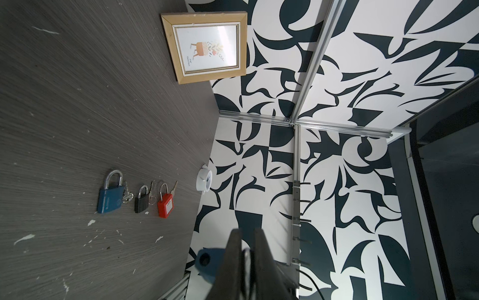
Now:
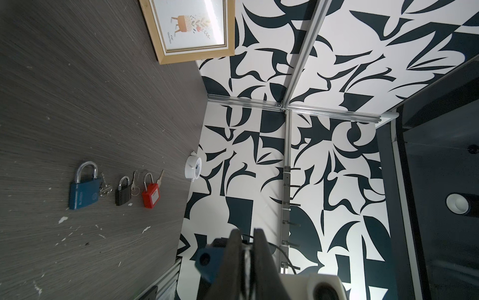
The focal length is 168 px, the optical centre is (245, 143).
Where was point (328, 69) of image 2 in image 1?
[335, 86]
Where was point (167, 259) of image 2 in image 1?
[176, 272]
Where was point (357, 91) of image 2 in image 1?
[366, 106]
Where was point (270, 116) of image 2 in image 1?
[279, 131]
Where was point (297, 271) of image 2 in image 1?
[309, 292]
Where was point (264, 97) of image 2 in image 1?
[273, 113]
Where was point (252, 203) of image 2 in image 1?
[261, 217]
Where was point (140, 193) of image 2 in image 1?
[156, 202]
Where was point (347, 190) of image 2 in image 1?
[360, 207]
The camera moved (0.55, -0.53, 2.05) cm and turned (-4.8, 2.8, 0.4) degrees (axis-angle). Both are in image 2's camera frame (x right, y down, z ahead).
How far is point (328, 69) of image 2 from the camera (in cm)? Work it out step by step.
Same point in image 1: (335, 86)
Lens distortion: small, but non-square pixels can throw off triangulation
Estimated depth ≈ 67.6 cm
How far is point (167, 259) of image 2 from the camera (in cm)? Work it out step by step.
Same point in image 1: (176, 272)
Lens distortion: small, but non-square pixels can throw off triangulation
Estimated depth ≈ 58.4 cm
